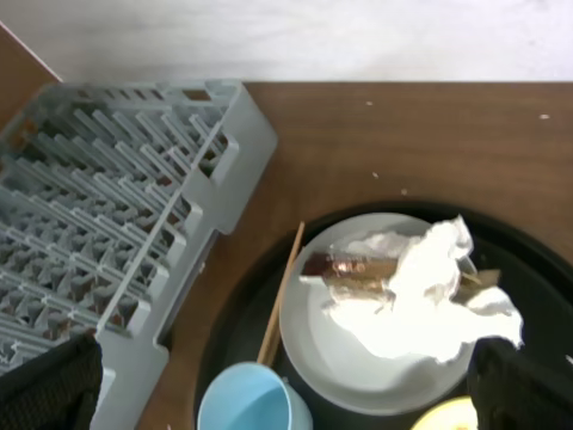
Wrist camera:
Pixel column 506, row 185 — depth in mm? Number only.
390

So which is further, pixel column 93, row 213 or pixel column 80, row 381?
pixel column 93, row 213

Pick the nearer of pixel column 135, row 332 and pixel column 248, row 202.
pixel column 135, row 332

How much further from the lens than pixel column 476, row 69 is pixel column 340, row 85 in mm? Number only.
101

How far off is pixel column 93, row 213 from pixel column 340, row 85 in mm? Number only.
422

